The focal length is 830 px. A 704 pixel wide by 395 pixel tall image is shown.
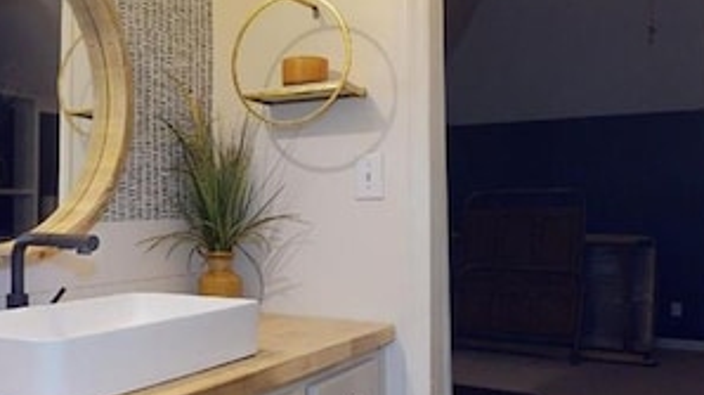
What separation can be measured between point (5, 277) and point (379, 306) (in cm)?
96

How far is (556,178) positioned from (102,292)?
19.0 ft

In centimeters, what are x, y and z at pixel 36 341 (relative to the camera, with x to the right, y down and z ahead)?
(-47, 21, 116)

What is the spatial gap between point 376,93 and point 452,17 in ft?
13.4

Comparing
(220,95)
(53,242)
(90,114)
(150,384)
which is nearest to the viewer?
(150,384)

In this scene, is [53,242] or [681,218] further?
[681,218]

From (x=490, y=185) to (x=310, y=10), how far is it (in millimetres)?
5280

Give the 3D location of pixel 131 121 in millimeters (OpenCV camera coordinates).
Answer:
(-561, -193, 2041)

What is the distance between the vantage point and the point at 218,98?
95.1 inches

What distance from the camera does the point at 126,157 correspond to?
79.9 inches

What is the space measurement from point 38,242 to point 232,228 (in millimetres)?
682

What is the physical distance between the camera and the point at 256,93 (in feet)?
7.55

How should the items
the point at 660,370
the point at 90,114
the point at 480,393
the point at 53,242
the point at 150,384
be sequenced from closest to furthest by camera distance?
the point at 150,384, the point at 53,242, the point at 90,114, the point at 480,393, the point at 660,370

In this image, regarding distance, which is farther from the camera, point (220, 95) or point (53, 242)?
point (220, 95)

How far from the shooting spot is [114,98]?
2014mm

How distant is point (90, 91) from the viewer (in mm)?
1985

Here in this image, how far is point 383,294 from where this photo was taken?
7.22ft

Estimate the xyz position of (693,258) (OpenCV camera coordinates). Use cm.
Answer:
(262, 48, 704)

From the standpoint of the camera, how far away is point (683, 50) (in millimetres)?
6737

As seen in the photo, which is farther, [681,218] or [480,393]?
[681,218]

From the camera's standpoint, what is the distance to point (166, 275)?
222 cm

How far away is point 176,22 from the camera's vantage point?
227 centimetres

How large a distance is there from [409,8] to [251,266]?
831 mm
